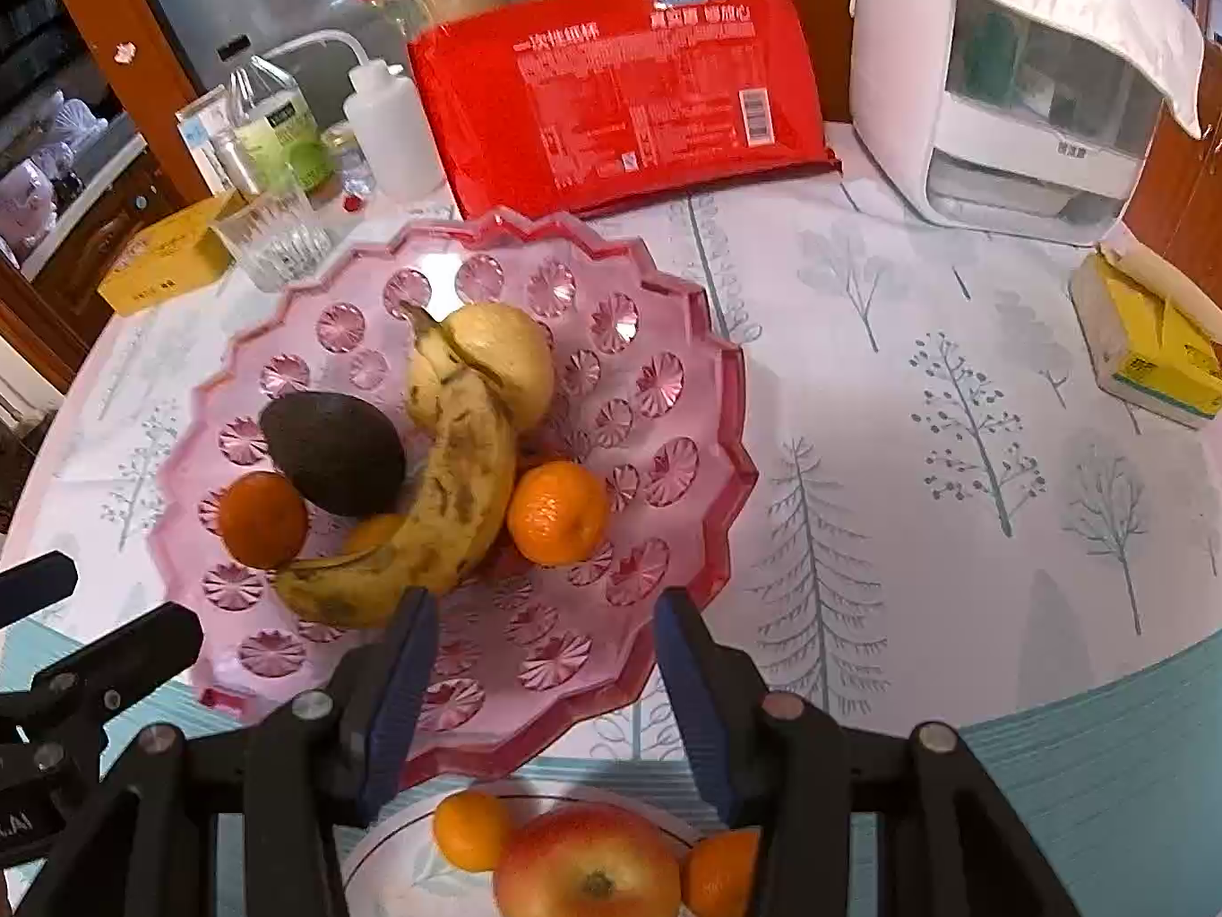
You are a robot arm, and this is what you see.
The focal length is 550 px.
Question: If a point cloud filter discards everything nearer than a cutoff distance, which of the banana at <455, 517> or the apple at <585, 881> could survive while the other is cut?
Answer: the banana

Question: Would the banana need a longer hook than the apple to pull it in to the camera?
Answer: yes

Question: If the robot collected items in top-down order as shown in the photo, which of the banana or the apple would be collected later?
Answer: the apple

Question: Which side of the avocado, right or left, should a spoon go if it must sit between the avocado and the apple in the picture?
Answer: right

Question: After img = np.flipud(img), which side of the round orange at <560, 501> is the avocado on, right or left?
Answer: left

